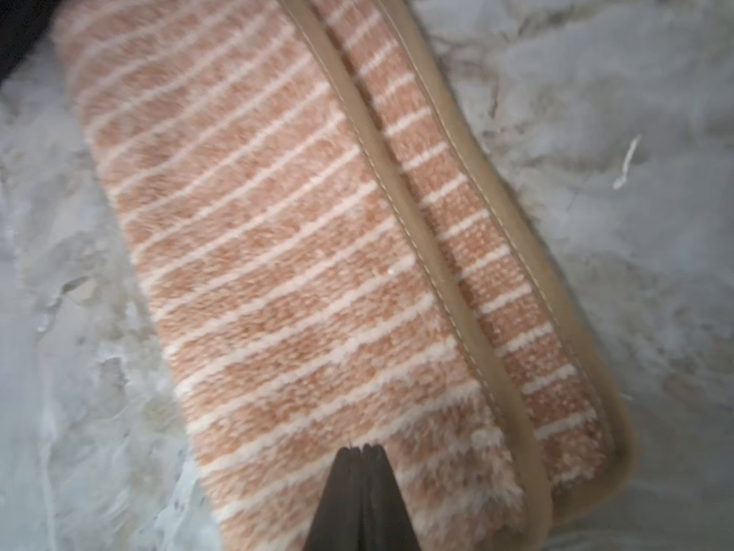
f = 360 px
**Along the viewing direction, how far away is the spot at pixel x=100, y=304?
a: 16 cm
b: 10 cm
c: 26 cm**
a

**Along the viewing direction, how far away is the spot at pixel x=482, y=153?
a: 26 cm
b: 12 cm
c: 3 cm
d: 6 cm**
b

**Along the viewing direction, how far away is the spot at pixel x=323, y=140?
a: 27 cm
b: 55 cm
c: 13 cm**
c

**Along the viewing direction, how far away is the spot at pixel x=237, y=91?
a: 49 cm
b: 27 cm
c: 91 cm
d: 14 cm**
d

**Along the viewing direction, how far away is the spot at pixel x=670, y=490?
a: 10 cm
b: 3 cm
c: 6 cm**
a

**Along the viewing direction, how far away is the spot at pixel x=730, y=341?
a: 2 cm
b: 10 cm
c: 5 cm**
b

